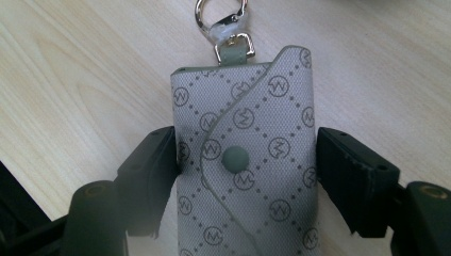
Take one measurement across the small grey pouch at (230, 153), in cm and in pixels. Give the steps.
True span ≈ 5.6 cm
Endpoints: (178, 156), (314, 150)
Span in pixels = √((314 - 178)² + (156 - 150)²) = 136 px
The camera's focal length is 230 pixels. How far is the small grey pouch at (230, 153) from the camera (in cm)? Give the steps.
Distance = focal length · true span / span in pixels = 230 · 5.6 / 136 = 9.5 cm
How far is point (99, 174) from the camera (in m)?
0.132
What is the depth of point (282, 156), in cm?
9.1
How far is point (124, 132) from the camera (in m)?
0.130
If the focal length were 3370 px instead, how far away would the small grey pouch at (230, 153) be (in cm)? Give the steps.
Distance = focal length · true span / span in pixels = 3370 · 5.6 / 136 = 138.8 cm
